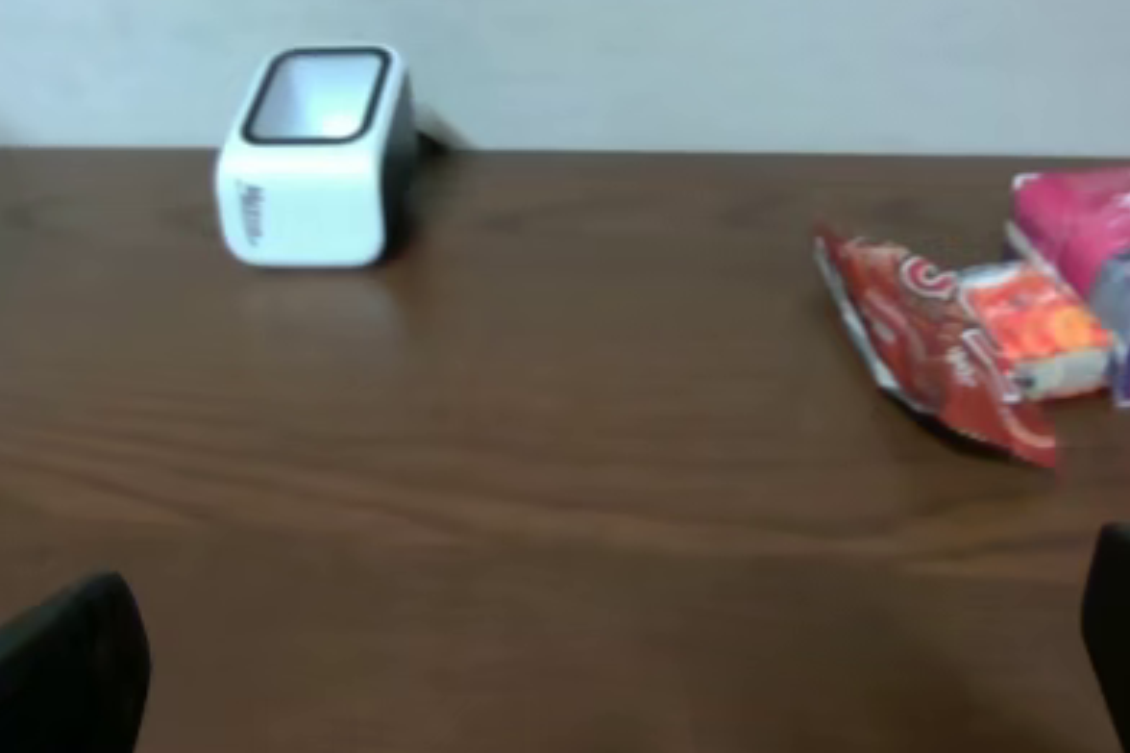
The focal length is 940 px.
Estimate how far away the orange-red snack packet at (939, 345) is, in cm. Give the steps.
Actual size: about 4.8 cm
Edges: (878, 384), (976, 322)
Apparent size = sqrt((976 - 878)^2 + (384 - 322)^2) = 116 px
Distance from the camera = focal length * actual size / apparent size = 940 * 4.8 / 116 = 38.9 cm
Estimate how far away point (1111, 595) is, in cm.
9.0
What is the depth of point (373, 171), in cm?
46.6
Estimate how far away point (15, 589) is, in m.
0.318
